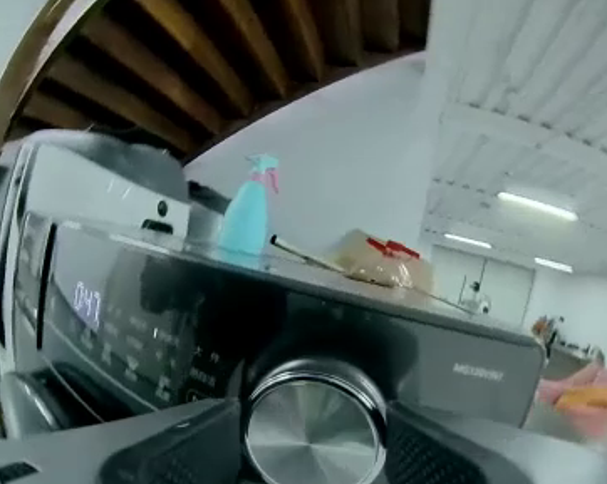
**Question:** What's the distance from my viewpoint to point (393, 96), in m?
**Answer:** Roughly 1.66 m.

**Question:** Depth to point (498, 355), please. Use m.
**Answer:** About 0.09 m.

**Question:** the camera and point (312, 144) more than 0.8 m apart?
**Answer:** Yes

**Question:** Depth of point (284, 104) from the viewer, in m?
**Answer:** 1.77 m.

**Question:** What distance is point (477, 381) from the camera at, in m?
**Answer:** Looks like 0.09 m.

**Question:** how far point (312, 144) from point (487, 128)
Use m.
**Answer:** Just about 1.77 m.

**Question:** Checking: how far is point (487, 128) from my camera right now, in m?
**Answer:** Roughly 2.04 m.

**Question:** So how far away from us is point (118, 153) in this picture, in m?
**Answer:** Roughly 0.60 m.

